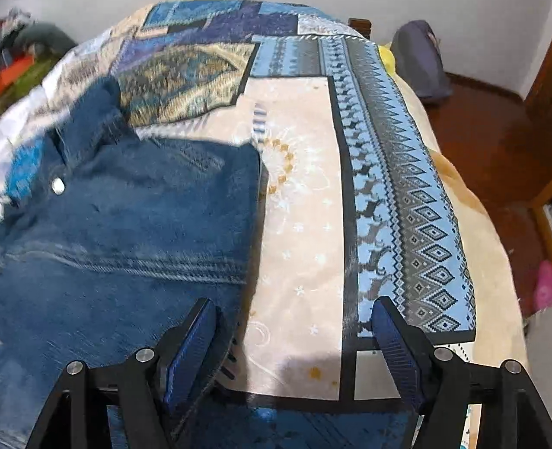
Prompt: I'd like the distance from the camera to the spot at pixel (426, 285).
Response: Approx. 12.8 centimeters.

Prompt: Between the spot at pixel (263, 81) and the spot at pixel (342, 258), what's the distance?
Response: Approx. 22.1 centimeters.

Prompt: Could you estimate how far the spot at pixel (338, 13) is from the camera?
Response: Approx. 102.0 centimeters.

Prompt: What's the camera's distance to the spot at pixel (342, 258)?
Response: Approx. 14.1 centimeters.

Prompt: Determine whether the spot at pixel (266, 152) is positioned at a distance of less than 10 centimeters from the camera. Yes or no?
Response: No.

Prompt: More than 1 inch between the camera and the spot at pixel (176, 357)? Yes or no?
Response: Yes.

